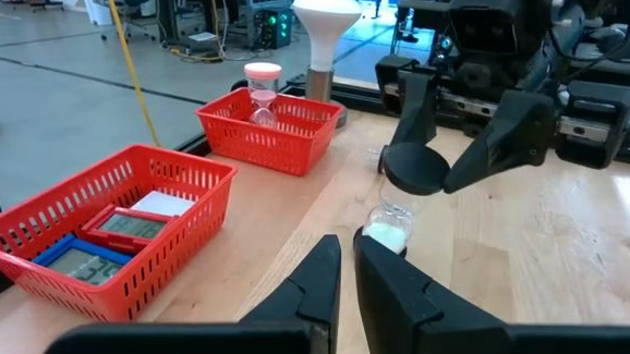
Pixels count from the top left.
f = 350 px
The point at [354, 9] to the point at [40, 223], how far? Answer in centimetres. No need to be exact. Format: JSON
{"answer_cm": 42}
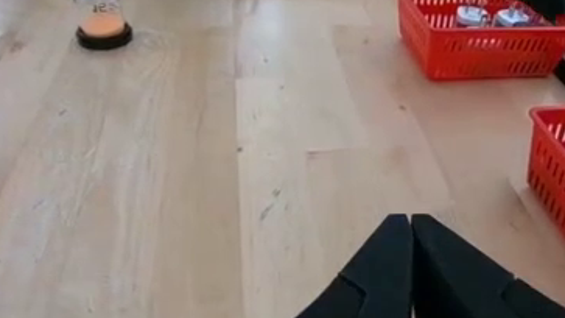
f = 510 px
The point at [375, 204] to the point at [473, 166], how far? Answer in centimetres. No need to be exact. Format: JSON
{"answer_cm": 9}
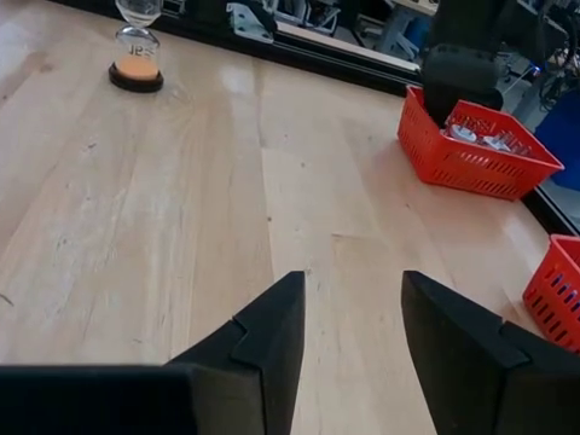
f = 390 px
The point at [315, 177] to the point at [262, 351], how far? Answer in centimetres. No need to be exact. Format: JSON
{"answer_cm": 29}
